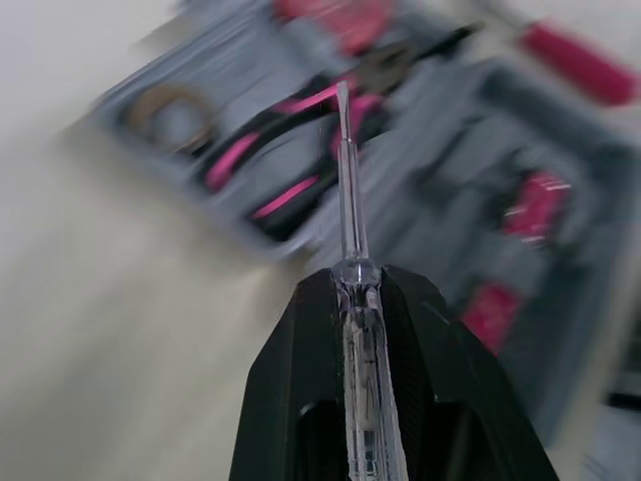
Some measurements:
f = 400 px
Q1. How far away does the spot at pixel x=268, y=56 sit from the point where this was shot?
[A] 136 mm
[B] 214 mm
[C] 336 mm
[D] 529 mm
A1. [B]

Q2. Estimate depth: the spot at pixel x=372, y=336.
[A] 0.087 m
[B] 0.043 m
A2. [A]

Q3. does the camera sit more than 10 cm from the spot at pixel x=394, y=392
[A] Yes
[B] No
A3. [B]

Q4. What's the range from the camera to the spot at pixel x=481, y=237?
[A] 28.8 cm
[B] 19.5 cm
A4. [B]

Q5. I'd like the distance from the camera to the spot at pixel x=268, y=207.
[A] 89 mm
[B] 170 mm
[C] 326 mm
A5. [B]

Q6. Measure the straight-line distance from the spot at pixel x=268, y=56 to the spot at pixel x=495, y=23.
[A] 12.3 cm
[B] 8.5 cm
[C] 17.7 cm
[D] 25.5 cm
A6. [C]

